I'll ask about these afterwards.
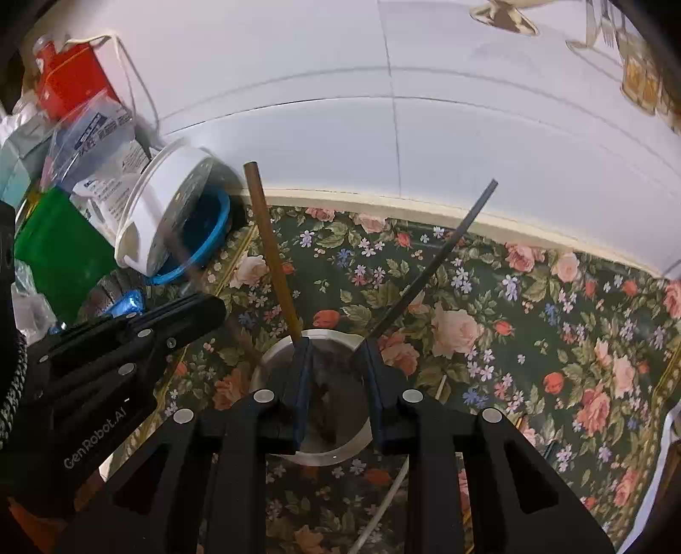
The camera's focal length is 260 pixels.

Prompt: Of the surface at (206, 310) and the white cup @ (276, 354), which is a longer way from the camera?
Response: the white cup @ (276, 354)

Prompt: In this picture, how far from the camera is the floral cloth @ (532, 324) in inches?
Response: 8.9 inches

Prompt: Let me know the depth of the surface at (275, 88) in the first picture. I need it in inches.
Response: 8.5 inches

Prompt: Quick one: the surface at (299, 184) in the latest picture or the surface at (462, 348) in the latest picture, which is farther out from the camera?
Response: the surface at (299, 184) in the latest picture

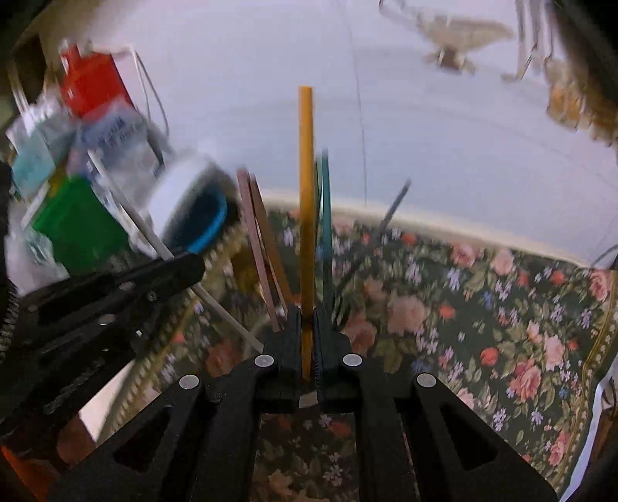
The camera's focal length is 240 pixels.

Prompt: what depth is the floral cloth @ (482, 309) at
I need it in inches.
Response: 9.8 inches

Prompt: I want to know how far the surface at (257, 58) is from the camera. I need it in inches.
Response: 8.3 inches

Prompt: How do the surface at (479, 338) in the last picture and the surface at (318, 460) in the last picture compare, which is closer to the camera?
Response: the surface at (318, 460) in the last picture

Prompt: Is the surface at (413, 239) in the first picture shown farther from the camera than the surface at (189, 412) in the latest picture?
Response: yes

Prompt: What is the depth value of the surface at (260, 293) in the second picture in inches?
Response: 13.3 inches

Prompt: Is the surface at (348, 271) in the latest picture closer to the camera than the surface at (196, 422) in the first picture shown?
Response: no

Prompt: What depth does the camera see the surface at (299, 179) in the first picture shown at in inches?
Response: 13.0 inches

